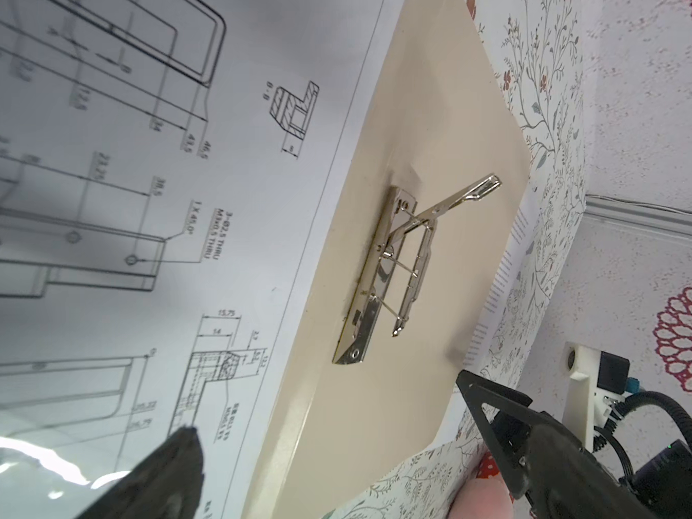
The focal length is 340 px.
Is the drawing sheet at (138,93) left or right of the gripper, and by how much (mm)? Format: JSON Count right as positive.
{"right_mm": -62}
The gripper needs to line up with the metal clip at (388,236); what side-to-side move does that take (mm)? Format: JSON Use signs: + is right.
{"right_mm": 13}
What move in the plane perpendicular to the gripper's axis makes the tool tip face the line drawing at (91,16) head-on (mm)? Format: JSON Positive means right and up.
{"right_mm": -66, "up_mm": 98}
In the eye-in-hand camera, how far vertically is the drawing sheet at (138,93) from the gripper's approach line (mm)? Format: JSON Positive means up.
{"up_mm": 81}
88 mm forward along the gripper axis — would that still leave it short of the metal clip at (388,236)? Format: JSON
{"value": true}
